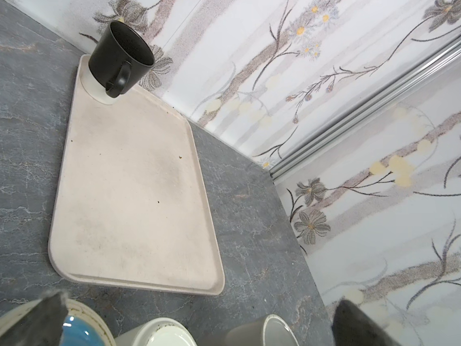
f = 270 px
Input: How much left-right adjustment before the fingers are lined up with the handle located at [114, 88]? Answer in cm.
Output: About 12 centimetres to the left.
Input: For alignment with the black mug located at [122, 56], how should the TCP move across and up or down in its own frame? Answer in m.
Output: Move 0.11 metres to the left and 0.03 metres up.
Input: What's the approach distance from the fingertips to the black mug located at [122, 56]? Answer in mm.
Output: Approximately 356 millimetres.
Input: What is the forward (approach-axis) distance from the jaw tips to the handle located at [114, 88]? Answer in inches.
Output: 13 inches forward.
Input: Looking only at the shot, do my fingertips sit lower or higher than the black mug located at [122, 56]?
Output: The fingertips are lower in the shot.
